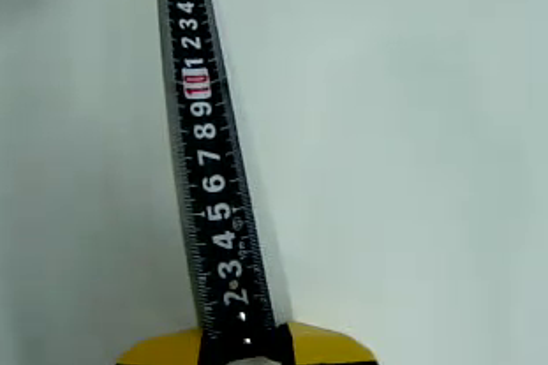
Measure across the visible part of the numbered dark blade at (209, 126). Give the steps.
True span ≈ 2.2 cm
Opposite edges: (173, 134), (233, 122)
Apparent span = √((233 - 173)² + (134 - 122)²) = 61 px
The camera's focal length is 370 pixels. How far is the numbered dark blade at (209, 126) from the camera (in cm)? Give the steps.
Distance = focal length · true span / apparent span = 370 · 2.2 / 61 = 13.3 cm
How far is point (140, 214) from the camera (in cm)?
14.1
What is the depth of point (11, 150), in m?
0.151
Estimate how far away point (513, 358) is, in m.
0.117
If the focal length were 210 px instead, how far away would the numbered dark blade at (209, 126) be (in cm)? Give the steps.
Distance = focal length · true span / apparent span = 210 · 2.2 / 61 = 7.6 cm
